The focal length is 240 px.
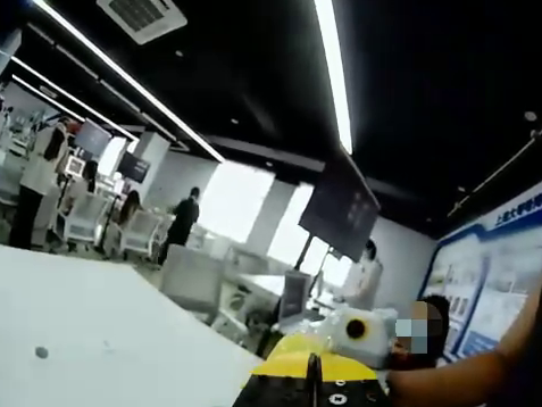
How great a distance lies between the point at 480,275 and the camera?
1657 mm

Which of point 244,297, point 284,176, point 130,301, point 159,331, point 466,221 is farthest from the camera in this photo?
point 284,176

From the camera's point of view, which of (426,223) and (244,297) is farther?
(426,223)

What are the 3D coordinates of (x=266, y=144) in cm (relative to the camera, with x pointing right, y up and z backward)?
(-11.0, 110.5, -447.3)

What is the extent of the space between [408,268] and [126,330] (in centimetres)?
433.1

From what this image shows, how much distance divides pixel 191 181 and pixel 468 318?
6.029 meters

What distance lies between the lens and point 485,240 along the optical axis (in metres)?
1.840

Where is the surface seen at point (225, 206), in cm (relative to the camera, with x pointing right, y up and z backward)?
(-102.8, -4.8, -538.6)

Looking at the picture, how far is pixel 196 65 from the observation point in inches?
111.44

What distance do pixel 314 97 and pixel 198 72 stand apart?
1698 millimetres

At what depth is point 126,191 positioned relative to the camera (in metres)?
3.172

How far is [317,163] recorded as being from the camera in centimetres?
410.6

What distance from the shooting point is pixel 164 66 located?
3006 millimetres

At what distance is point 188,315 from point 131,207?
2.422 metres

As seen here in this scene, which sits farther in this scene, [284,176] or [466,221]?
[284,176]

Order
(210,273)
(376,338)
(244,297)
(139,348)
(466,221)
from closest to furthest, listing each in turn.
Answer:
(376,338) → (139,348) → (210,273) → (244,297) → (466,221)

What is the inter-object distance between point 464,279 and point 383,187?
75.20 inches

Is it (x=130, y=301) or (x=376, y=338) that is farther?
(x=130, y=301)

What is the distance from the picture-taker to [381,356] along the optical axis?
191 millimetres

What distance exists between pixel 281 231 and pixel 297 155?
157.4 centimetres

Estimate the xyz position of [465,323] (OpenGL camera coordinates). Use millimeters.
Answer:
(1814, -1094, -1509)

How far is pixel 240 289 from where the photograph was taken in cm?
230.5

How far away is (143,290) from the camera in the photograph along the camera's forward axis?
0.909 meters
